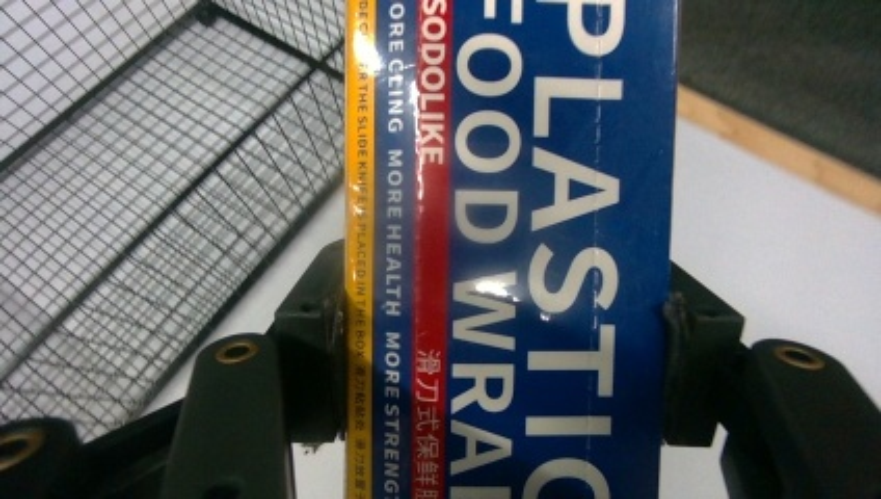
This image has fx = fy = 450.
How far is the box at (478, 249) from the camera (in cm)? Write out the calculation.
Physical size ≈ 4.6 cm
Edge pixels: (348, 249), (668, 249)
Apparent size = 668 − 348 = 320 px
Depth = focal length × physical size / apparent size = 450 × 4.6 / 320 = 6.5 cm
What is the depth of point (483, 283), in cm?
6.4
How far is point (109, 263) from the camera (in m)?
0.288
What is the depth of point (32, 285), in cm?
28.2
